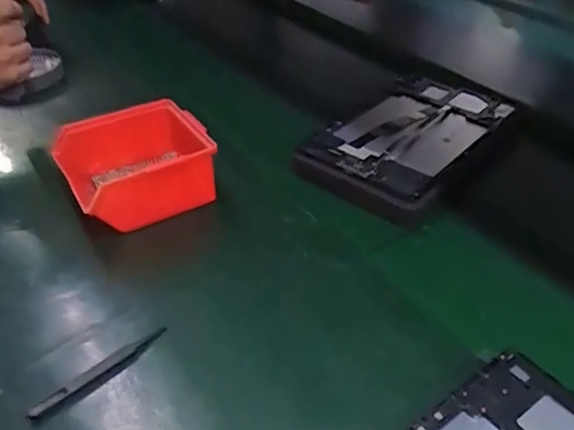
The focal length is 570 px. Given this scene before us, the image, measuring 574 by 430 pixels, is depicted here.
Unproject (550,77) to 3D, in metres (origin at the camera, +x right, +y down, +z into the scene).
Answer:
(0.548, -0.286, 1.178)

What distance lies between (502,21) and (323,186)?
93.3 cm

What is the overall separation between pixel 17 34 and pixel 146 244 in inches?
10.82

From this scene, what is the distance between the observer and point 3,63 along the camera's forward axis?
619 mm

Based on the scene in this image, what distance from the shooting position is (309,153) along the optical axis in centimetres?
57.3

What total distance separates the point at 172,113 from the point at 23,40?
192 millimetres

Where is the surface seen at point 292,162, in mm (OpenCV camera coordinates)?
(6, -52, 559)

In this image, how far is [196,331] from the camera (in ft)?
1.416

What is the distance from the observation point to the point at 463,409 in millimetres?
354

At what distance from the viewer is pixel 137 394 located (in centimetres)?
40.0

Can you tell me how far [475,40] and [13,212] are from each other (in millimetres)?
1171

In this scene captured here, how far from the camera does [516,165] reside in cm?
63.6

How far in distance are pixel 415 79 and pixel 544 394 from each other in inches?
16.19

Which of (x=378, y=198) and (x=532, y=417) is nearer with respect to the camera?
(x=532, y=417)

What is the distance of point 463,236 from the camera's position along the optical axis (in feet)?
1.738

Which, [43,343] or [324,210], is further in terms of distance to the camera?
[324,210]

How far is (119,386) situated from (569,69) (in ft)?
3.507

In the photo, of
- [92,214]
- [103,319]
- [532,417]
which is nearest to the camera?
[532,417]

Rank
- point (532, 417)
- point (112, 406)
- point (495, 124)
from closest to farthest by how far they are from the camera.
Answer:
1. point (532, 417)
2. point (112, 406)
3. point (495, 124)

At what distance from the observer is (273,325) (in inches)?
17.25

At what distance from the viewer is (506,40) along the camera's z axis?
4.217 ft

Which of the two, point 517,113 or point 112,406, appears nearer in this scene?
point 112,406

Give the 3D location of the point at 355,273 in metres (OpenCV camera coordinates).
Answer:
(0.058, 0.050, 0.476)
